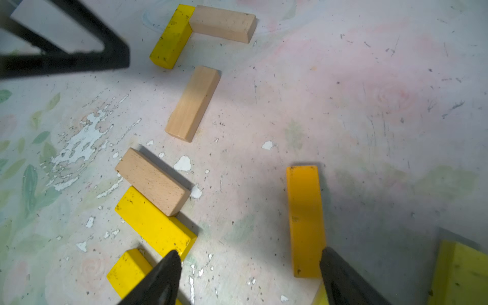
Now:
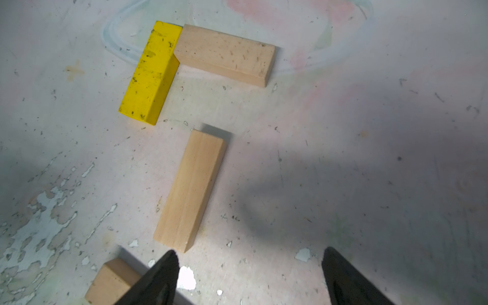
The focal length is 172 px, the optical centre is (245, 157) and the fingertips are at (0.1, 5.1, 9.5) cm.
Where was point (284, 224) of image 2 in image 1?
[256, 126]
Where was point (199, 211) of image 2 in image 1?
[197, 114]
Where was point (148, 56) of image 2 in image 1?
[172, 24]
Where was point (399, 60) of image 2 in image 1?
[341, 23]
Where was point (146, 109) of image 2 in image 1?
[168, 55]
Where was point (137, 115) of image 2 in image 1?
[161, 58]
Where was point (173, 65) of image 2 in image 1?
[188, 31]
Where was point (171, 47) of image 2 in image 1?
[187, 18]
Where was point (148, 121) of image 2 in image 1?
[168, 63]
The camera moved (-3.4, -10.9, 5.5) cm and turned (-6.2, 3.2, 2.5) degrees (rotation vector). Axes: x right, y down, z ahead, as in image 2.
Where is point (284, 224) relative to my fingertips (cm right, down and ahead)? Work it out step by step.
In image 1: (256, 126)
Lens distortion: small
With the camera's turn undone = (256, 126) rotated by (6.2, -3.2, -2.5) degrees = (245, 106)
Parallax in y = 106 - 224 = -118 px
Pixels from centre = 106 - 157 = -51 px
Depth = (focal length · move down - pixels from centre · move ahead) / parallax = (172 · (-10.9) - (-51) · 5.5) / (-118) = (-1874.8 - (-280.5)) / (-118) = -1594.3 / (-118) = 13.5 cm
Right of the camera ≈ 3.1 cm
Down from the camera ≈ 4.9 cm
Offset = (right, down, depth) - fingertips = (3.1, 4.9, 13.5) - (0.1, 5.1, 9.5) = (3.0, -0.2, 4.0) cm
Would the fingertips close on that exact spot? no
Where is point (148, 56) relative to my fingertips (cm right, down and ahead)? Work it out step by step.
In image 1: (172, 24)
Lens distortion: small, but non-square pixels can throw off triangulation
Depth ≈ 16.6 cm
Right of the camera ≈ -9.4 cm
Down from the camera ≈ -9.1 cm
Offset = (right, down, depth) - fingertips = (-9.4, -9.1, 16.6) - (0.1, 5.1, 9.5) = (-9.5, -14.2, 7.1) cm
Would the fingertips close on that exact spot? no
